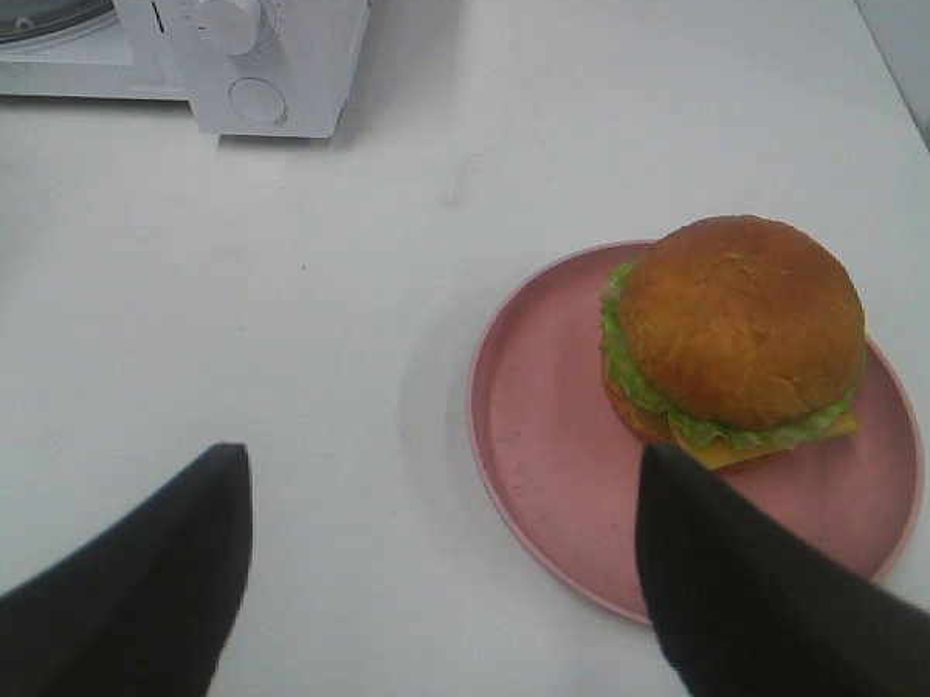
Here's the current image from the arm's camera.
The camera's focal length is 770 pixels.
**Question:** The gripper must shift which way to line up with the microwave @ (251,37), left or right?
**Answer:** left

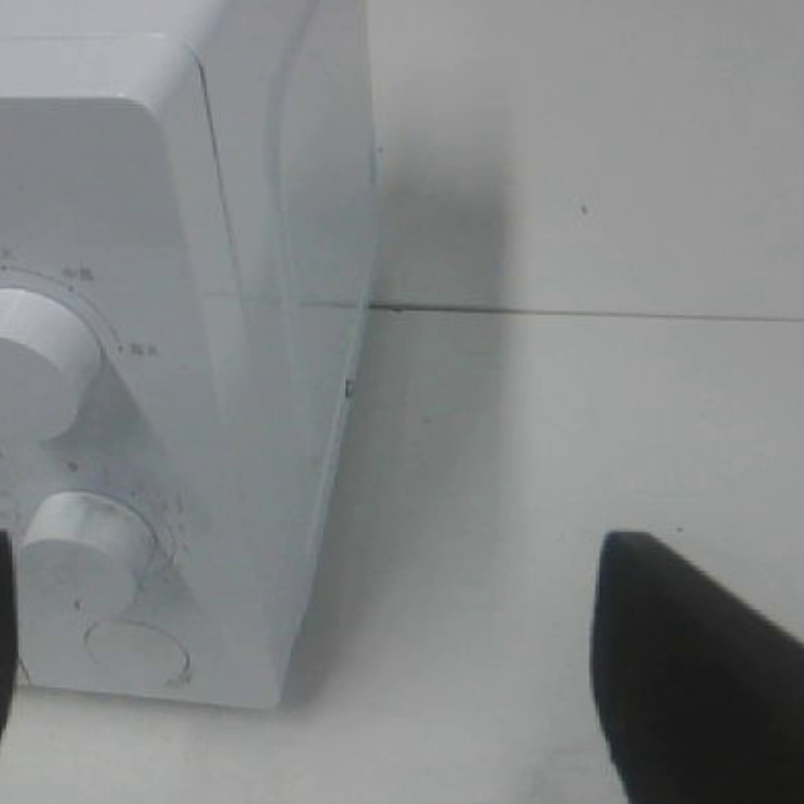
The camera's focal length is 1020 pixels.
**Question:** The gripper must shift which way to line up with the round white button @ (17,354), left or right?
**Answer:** left

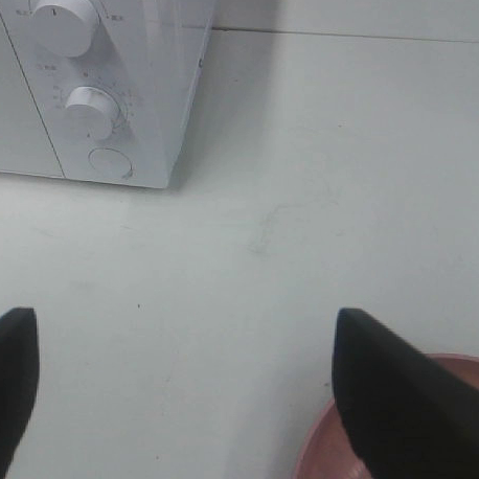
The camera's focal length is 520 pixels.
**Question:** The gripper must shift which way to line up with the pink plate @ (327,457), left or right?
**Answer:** right

